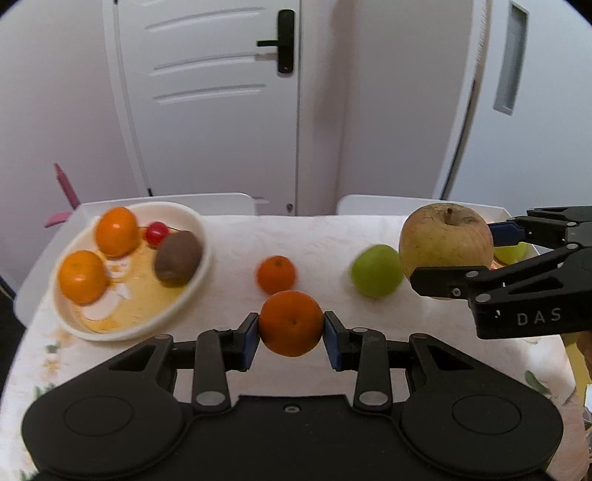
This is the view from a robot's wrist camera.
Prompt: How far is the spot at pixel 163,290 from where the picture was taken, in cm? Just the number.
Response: 26

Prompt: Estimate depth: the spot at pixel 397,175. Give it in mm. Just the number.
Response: 564

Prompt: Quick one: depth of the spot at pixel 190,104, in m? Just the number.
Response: 0.99

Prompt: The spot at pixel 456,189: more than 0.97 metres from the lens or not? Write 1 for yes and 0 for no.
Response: 0

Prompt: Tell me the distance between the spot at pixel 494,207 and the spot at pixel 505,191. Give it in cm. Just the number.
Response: 12

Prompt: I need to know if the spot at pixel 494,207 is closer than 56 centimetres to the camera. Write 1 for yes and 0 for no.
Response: 1

